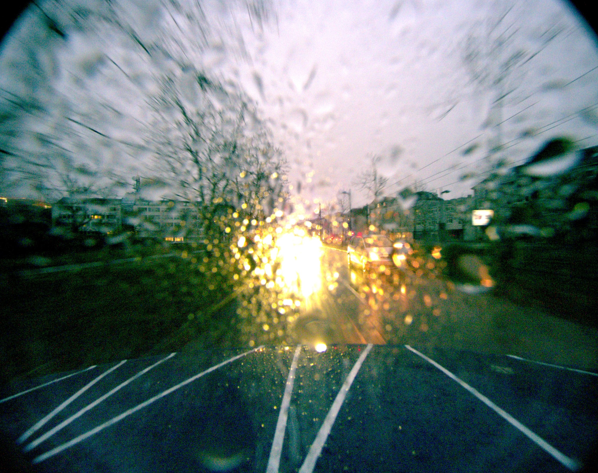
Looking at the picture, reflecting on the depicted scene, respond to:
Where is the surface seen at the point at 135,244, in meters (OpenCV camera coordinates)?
(-34.08, 1.25, 43.42)

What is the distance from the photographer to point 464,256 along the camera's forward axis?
552 inches

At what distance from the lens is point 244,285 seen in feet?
23.2

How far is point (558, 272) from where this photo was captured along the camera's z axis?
25.9ft

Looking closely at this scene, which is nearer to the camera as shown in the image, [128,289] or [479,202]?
[128,289]

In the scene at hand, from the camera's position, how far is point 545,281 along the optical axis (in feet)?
21.2

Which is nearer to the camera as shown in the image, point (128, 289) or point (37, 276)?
point (128, 289)

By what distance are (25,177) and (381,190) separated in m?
17.2

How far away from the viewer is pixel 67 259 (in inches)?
655

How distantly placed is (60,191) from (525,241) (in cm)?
6598

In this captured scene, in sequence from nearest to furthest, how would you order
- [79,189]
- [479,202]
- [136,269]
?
[136,269], [79,189], [479,202]

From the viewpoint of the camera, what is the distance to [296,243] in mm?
18550

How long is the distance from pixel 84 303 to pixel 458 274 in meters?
11.3

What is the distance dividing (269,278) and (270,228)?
1755 inches

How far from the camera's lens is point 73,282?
7956mm

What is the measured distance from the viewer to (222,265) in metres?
12.1

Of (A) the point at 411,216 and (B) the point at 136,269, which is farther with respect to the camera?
(A) the point at 411,216

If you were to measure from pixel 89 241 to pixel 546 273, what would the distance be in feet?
144

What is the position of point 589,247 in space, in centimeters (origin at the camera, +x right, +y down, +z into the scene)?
(2962, 90, 2147)

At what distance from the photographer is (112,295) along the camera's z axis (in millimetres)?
6022

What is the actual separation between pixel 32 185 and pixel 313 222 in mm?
50593

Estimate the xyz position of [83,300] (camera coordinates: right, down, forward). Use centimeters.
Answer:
(-568, 162, 550)

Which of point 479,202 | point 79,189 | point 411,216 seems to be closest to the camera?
point 79,189
